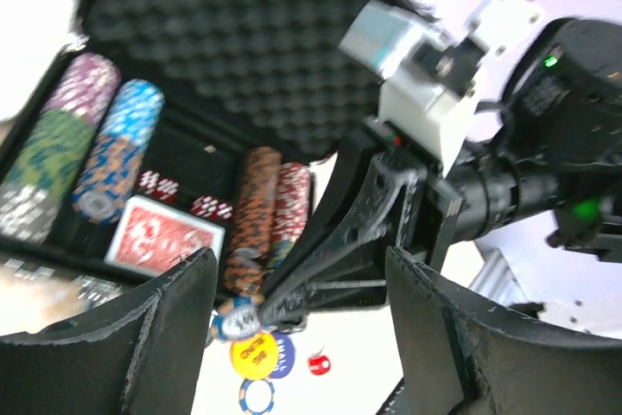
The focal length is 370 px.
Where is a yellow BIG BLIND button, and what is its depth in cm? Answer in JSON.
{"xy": [255, 356], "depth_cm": 36.6}
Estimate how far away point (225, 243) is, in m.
0.37
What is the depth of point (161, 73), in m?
0.38
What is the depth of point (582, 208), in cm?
22.3
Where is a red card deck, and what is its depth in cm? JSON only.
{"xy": [161, 233], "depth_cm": 32.9}
